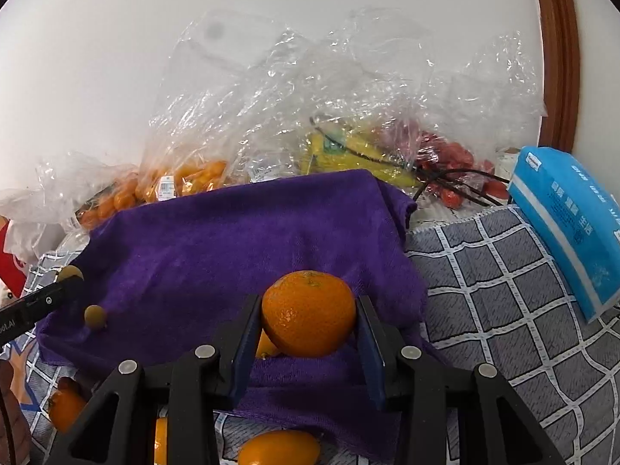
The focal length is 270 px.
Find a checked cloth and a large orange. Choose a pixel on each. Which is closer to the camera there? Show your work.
Checked cloth: at (496, 308), depth ~ 14.6 cm
Large orange: at (308, 312), depth ~ 9.8 cm
Depths: 9.8 < 14.6
Answer: large orange
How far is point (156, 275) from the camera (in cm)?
23.4
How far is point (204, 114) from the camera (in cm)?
31.7
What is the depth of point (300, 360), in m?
0.147
